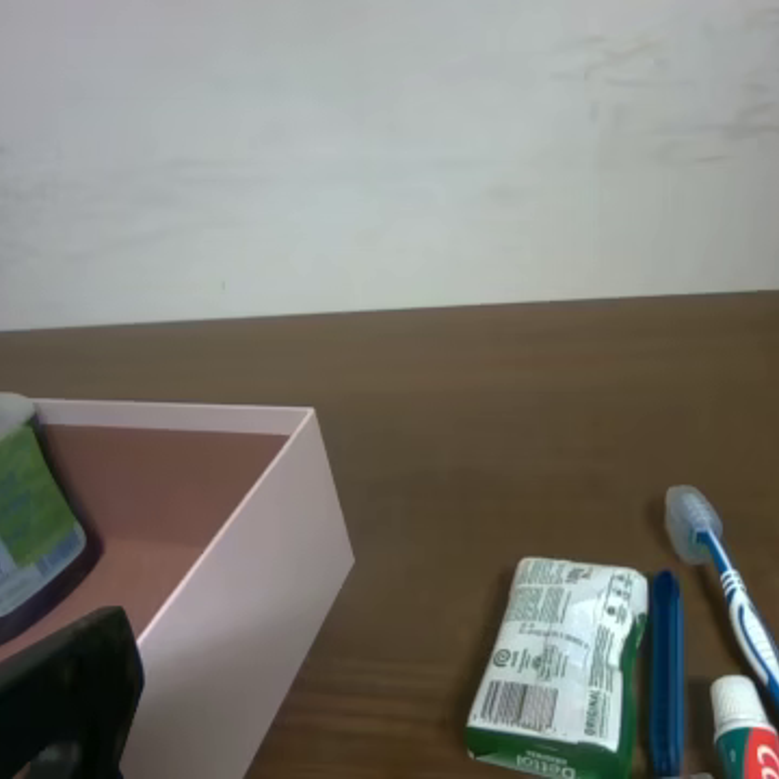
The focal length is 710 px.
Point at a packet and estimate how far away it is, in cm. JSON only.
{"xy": [555, 665], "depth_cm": 25.4}
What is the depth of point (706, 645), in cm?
29.1
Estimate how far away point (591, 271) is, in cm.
60.8
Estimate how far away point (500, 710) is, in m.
0.243
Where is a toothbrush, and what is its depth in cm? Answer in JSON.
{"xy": [738, 606], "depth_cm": 28.7}
